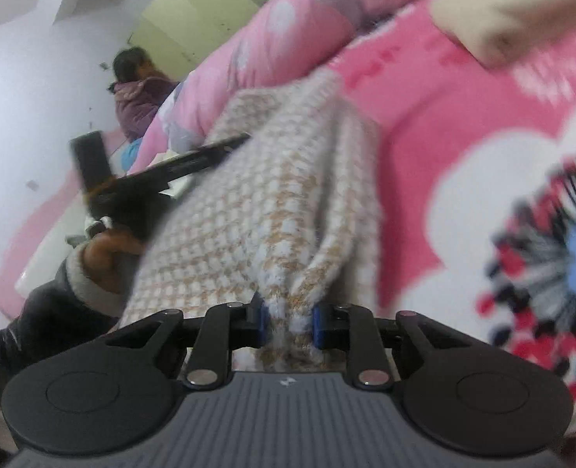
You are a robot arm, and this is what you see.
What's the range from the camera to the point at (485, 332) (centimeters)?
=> 10.8 cm
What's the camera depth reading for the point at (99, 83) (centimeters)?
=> 184.9 cm
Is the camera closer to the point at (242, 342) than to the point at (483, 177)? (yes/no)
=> yes
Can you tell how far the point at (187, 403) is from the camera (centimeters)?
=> 5.0 cm
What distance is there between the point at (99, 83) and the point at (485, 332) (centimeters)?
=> 275.4 cm
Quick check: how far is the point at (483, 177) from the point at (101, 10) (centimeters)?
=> 379.1 cm
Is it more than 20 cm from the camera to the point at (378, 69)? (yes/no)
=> yes
